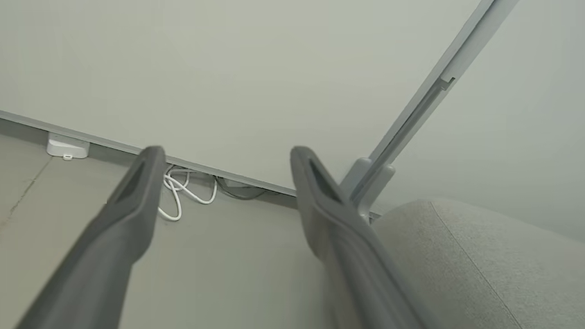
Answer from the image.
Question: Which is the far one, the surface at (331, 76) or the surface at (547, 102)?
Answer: The surface at (547, 102) lies farther out.

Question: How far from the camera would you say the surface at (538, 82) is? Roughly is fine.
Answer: Depth: 863mm.

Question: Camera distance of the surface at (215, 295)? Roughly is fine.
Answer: Somewhere near 669mm.

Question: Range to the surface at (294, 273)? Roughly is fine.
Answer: Somewhere near 816mm.

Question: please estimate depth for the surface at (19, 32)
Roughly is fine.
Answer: It's 554mm away.

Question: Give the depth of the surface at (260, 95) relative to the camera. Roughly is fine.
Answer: 745mm or so.

